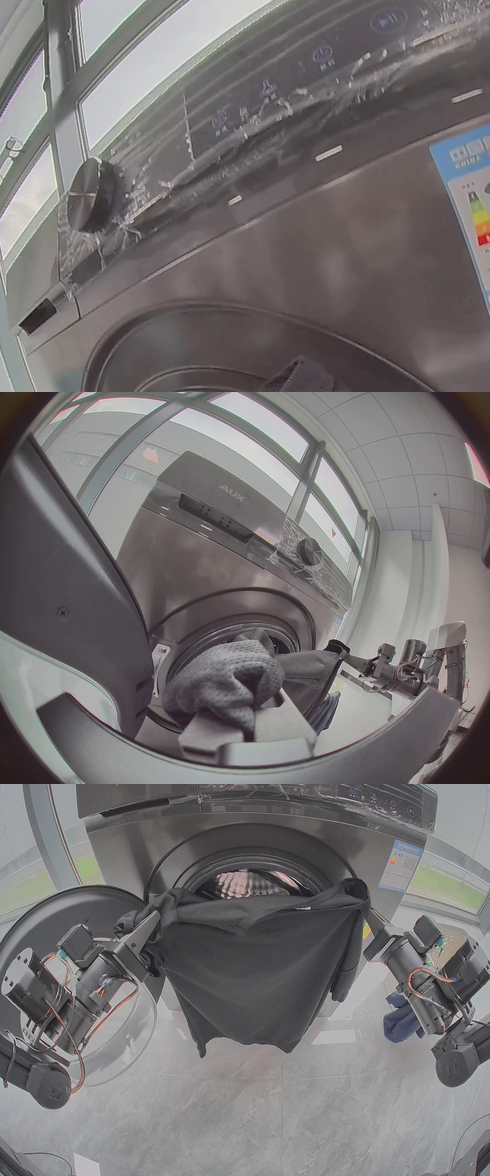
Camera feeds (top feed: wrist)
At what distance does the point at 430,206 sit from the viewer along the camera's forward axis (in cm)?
13.3

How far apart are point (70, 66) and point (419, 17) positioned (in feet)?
6.724

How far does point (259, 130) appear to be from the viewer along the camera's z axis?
17.7cm

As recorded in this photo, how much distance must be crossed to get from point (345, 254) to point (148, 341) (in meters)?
0.177

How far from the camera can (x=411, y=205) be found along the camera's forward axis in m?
0.138

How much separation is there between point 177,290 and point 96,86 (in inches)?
68.28

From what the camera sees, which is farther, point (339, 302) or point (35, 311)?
point (35, 311)

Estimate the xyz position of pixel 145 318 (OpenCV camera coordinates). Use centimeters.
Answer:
(-8.0, 9.1, 23.4)

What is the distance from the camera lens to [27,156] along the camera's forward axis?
6.242 feet

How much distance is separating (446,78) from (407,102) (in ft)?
0.074

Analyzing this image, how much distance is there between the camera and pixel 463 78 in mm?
130

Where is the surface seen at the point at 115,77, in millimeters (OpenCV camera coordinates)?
(-638, -602, 1583)

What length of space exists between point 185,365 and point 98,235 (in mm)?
125

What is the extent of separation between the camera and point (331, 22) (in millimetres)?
169

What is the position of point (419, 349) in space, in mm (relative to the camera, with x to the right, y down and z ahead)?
(85, 72, 126)

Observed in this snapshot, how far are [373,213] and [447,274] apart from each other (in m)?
0.046

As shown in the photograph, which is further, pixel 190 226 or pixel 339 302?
pixel 190 226

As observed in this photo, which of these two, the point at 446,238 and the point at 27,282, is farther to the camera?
the point at 27,282

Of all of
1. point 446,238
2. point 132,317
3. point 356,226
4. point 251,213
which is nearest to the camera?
point 446,238

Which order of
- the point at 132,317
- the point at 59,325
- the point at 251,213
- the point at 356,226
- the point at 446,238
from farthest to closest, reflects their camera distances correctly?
the point at 59,325 > the point at 132,317 > the point at 251,213 > the point at 356,226 > the point at 446,238

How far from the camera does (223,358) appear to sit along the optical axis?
0.197 meters

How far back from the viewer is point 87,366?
281mm

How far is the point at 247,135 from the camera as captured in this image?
7.15 inches
